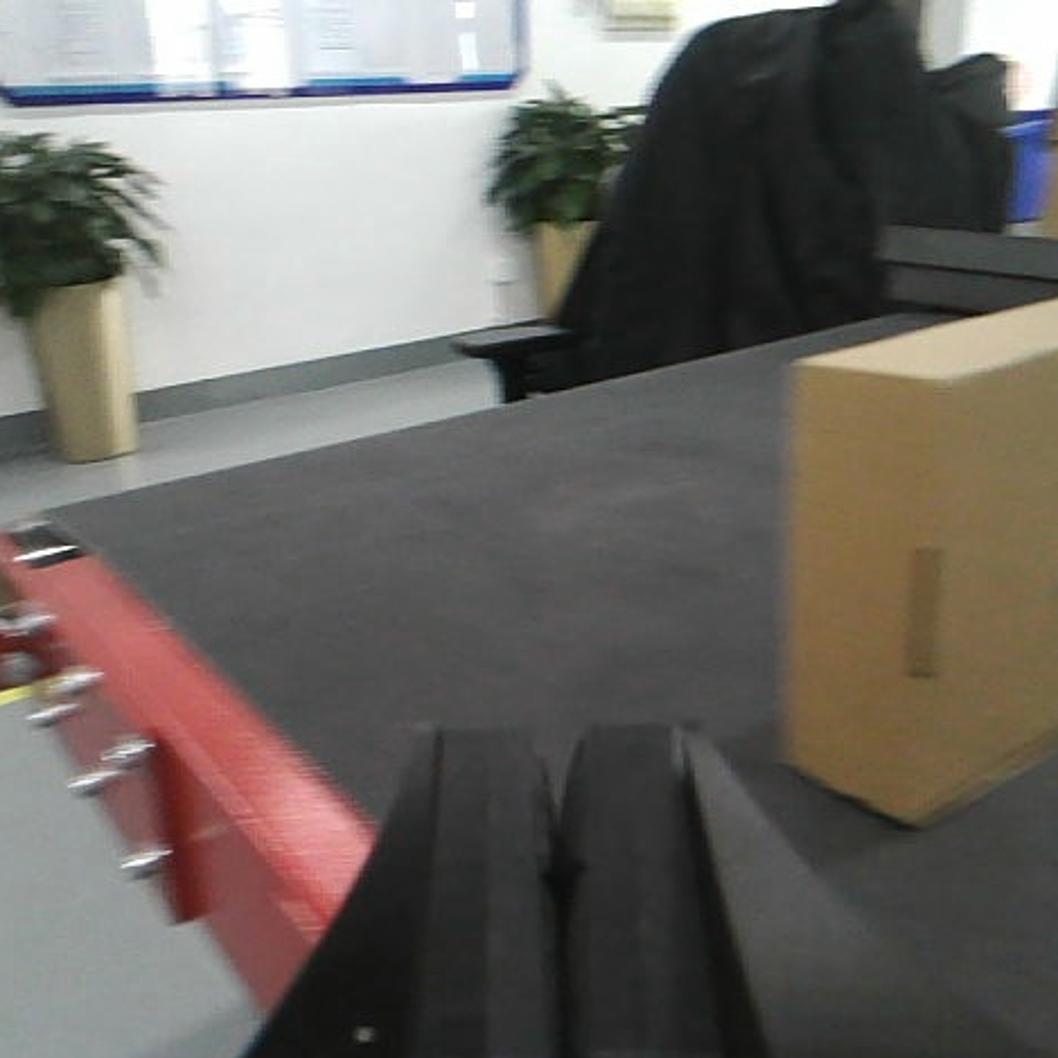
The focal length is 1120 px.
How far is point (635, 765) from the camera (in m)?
0.11
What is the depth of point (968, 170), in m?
1.56
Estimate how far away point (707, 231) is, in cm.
168.5
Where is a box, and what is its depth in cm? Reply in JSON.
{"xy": [1029, 483], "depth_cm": 35.9}
